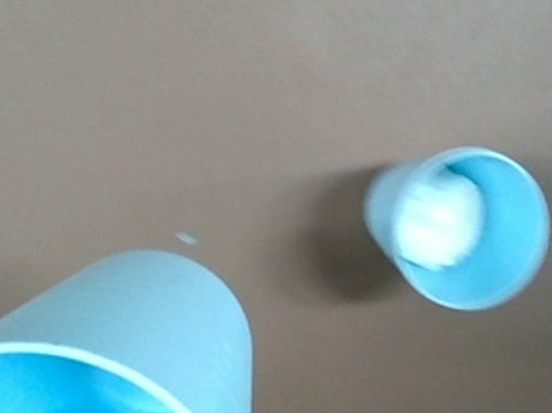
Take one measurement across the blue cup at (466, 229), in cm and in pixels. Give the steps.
Real span ~ 8.0 cm
Opposite edges: (386, 252), (547, 207)
Apparent span = sqrt((547 - 386)**2 + (252 - 207)**2) = 167 px
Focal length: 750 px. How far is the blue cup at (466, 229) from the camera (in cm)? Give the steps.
Depth = focal length * real span / apparent span = 750 * 8.0 / 167 = 35.9 cm
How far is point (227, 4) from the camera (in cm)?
39.6
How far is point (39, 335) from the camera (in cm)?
13.6
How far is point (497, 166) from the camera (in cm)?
36.1
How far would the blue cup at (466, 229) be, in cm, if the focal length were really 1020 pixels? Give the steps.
Depth = focal length * real span / apparent span = 1020 * 8.0 / 167 = 48.9 cm
